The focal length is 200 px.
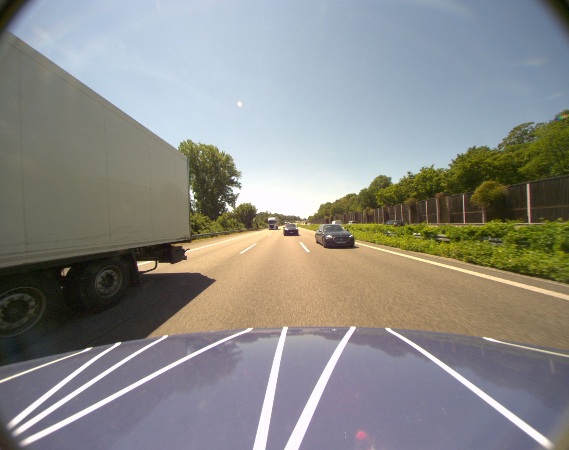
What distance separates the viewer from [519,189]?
23828 millimetres

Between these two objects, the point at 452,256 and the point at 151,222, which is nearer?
the point at 151,222

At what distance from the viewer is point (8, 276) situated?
94.1 inches

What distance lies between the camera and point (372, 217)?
219 ft

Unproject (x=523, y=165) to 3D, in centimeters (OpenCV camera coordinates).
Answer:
(3339, -864, 2808)

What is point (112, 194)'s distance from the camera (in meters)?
3.91

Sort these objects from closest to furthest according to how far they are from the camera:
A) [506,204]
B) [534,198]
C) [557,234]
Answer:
[557,234] → [534,198] → [506,204]

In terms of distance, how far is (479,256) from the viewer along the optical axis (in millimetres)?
6886

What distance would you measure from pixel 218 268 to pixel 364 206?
7088cm

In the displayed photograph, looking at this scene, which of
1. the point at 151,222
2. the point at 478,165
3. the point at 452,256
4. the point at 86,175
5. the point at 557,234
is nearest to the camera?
the point at 86,175

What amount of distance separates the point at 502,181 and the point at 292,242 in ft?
104

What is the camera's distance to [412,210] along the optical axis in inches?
1714

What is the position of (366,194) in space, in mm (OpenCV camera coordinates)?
(27911, -11203, 69083)

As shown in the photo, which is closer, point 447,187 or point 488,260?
point 488,260

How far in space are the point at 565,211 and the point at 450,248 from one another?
23642 mm

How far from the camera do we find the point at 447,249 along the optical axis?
27.8 ft

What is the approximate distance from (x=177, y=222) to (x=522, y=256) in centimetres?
1058

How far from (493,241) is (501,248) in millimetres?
363

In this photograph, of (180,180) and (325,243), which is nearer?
(180,180)

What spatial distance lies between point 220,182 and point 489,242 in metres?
80.0

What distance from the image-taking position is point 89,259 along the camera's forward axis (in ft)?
11.1

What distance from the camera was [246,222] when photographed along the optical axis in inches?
2529

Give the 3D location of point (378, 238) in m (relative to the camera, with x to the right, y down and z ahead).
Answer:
(6.86, 0.87, 14.74)
